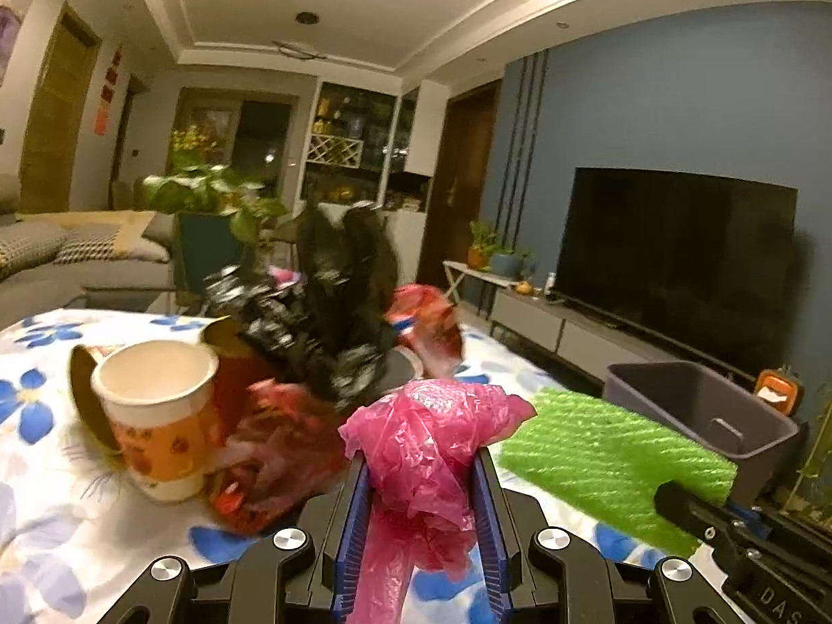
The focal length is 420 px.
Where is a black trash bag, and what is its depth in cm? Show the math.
Location: (322, 331)
Edge pixels: (265, 356), (396, 263)
Span in the image = sqrt((396 - 265)^2 + (356 - 263)^2) = 161 px
Physical span ≈ 8.8 cm
Distance from the camera = focal length * physical span / span in the image = 420 * 8.8 / 161 = 23.0 cm
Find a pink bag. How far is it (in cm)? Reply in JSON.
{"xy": [420, 436], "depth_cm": 11.1}
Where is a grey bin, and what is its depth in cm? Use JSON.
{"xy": [681, 395], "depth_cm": 55.7}
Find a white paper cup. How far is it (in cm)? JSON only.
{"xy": [156, 371], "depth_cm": 21.1}
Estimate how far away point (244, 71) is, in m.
3.750
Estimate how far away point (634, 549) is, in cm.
23.4
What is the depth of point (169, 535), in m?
0.178
